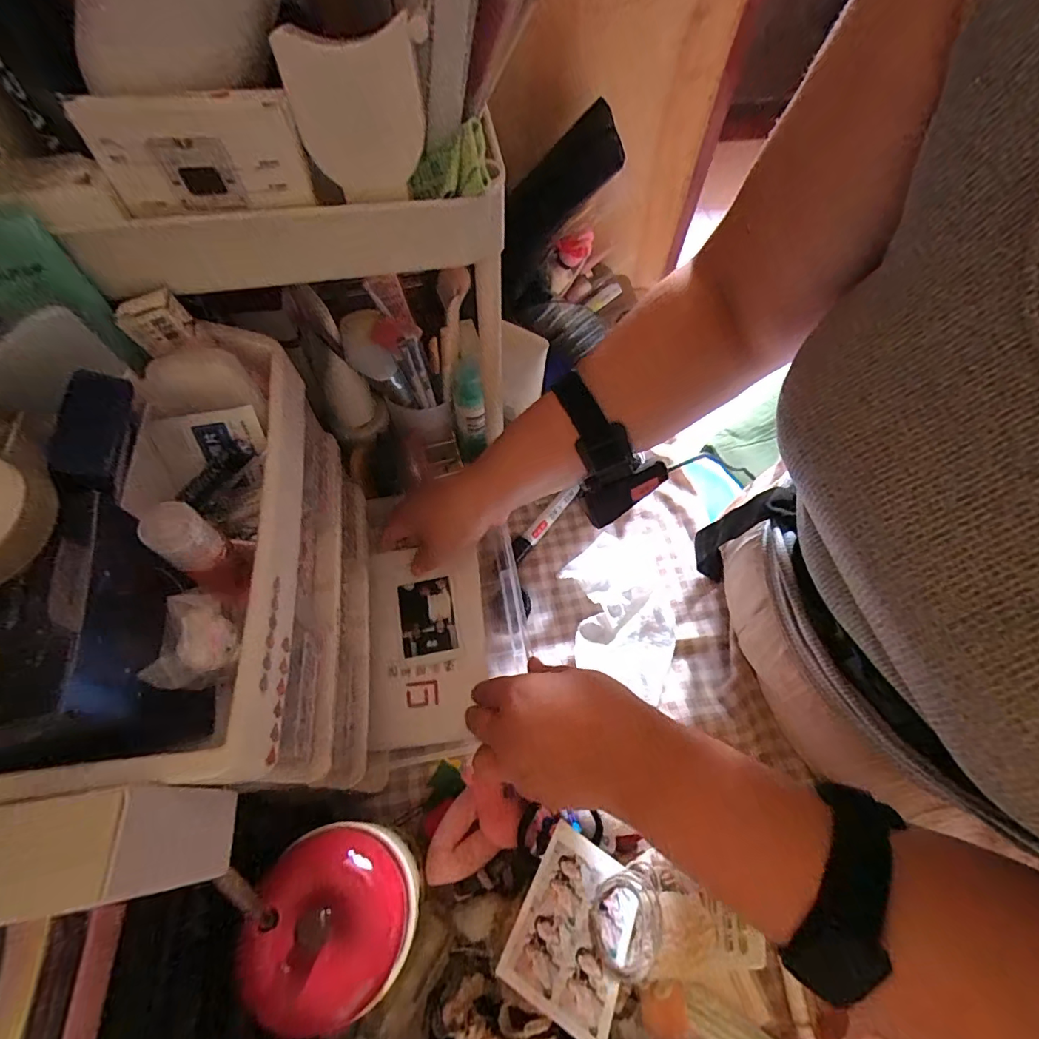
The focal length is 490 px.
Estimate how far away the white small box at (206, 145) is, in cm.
21.1
